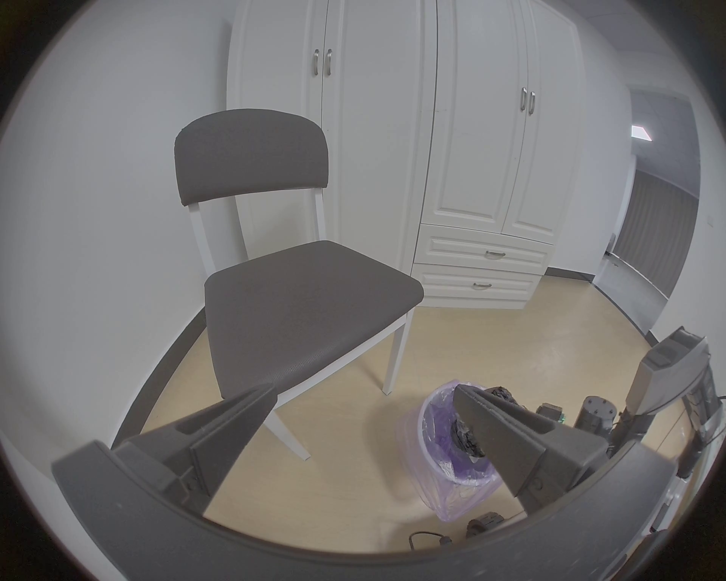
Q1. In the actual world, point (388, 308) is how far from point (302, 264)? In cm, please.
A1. 22.8

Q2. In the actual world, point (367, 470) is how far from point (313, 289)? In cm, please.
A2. 50.9

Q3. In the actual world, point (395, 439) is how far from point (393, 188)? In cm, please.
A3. 86.1

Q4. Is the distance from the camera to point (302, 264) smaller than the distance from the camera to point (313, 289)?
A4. No

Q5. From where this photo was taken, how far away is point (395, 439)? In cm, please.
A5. 49.5

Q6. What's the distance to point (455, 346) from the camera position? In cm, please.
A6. 80.6

